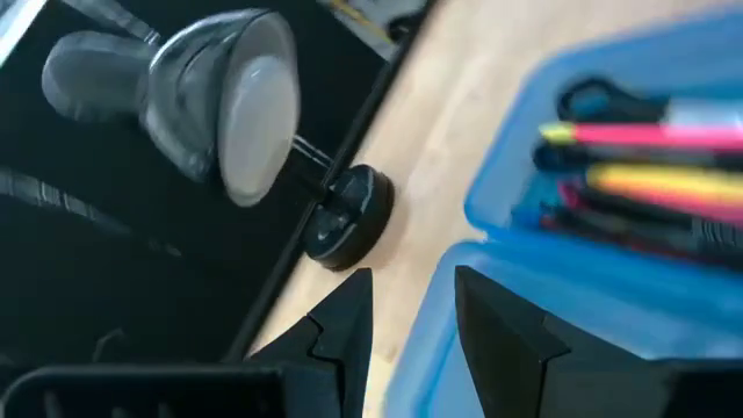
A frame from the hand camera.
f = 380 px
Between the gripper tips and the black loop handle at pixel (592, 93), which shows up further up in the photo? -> The black loop handle at pixel (592, 93) is further up in the photo.
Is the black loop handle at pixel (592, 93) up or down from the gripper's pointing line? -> It's up.
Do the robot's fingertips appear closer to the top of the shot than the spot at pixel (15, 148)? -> No.
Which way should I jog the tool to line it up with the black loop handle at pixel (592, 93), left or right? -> Hmm, right.
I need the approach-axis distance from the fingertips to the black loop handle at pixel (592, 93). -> Around 16.4 cm forward.
